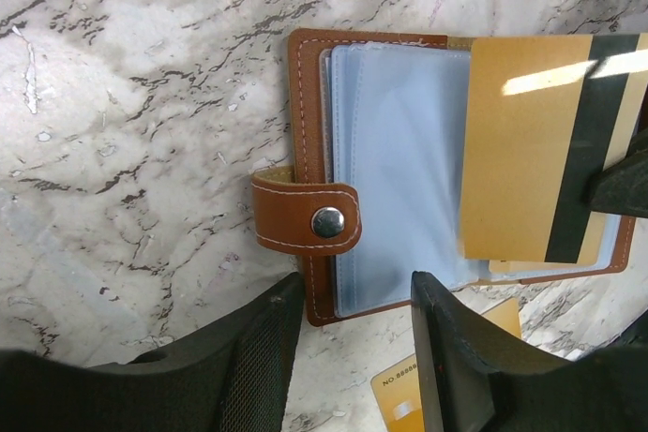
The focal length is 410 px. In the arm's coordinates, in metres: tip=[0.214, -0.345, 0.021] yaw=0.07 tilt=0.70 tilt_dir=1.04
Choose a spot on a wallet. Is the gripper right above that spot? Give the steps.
Wallet: pixel (382, 89)
Going straight down, the gripper lands at: (356, 280)
Offset right in the image ≈ 0.009 m
Offset up in the image ≈ 0.066 m
Image right, in the arm's axes = (cos(yaw), sin(yaw)) = (cos(0.07), sin(0.07)) = (0.998, 0.070)
Image up, in the arm's axes = (-sin(yaw), cos(yaw)) = (-0.070, 0.998)
Move = offset right × image right + offset up × image up = 0.009 × (0.998, 0.070) + 0.066 × (-0.070, 0.998) = (0.004, 0.066) m
New position = tip + move = (0.214, -0.345) + (0.004, 0.066) = (0.218, -0.279) m
Distance to move = √(0.004² + 0.066²) = 0.066 m
Lined up (within 0.02 m)? 0.066 ≥ 0.02, so no
